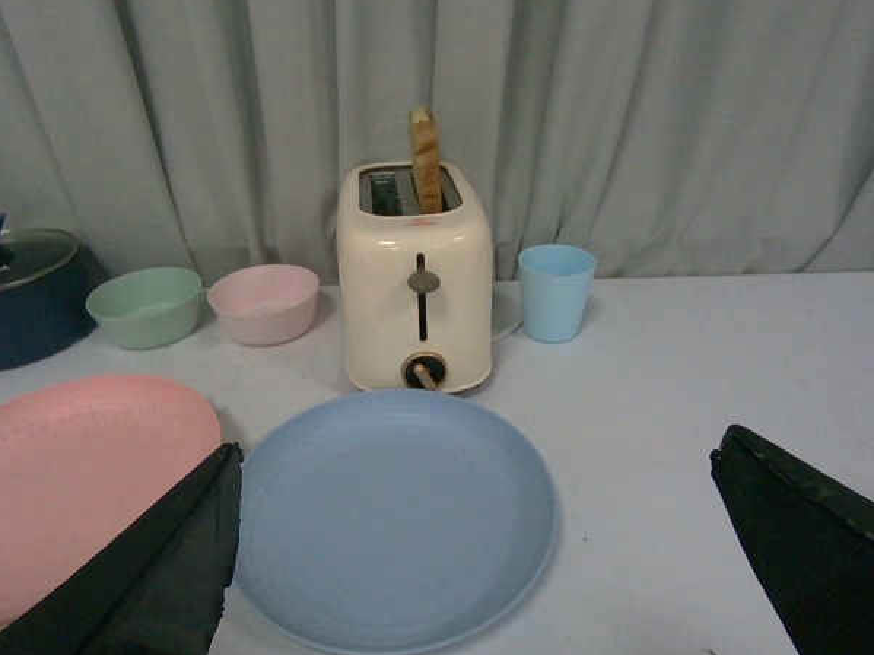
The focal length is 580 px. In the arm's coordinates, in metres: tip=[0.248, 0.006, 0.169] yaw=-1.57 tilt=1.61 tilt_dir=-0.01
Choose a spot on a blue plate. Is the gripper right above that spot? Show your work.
Blue plate: pixel (399, 506)
Spot straight below the gripper: below the image
Offset right in the image ~ -0.022 m
Offset up in the image ~ 0.225 m
Image right, in the arm's axes = (cos(yaw), sin(yaw)) = (cos(-1.57), sin(-1.57)) = (0.001, -1.000)
Image up, in the arm's axes = (-sin(yaw), cos(yaw)) = (1.000, 0.001)
Move = offset right * image right + offset up * image up = -0.022 * (0.001, -1.000) + 0.225 * (1.000, 0.001) = (0.225, 0.022) m
New position = tip + move = (0.248, 0.006) + (0.225, 0.022) = (0.473, 0.028) m
Distance to move = sqrt(0.225**2 + 0.022**2) = 0.226 m
Lined up (within 0.02 m)? 0.226 >= 0.02, so no
